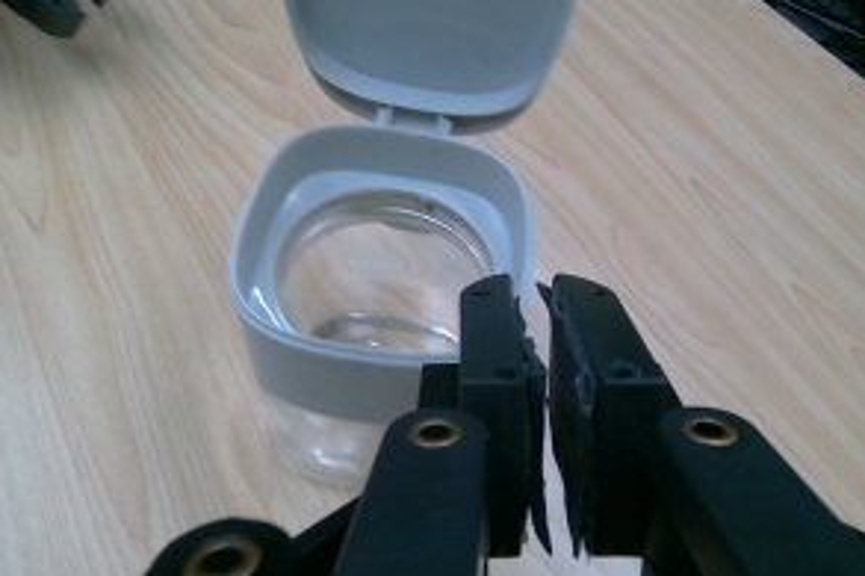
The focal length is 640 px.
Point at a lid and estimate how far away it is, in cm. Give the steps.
Location: (429, 10)
Endpoints: (296, 29), (562, 29)
Span in pixels = 562 − 296 = 266 px
Actual span ≈ 7.3 cm
Distance from the camera = focal length × actual span / span in pixels = 640 × 7.3 / 266 = 17.6 cm
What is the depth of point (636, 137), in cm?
35.6
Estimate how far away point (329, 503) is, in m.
0.224
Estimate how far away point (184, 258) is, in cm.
27.1
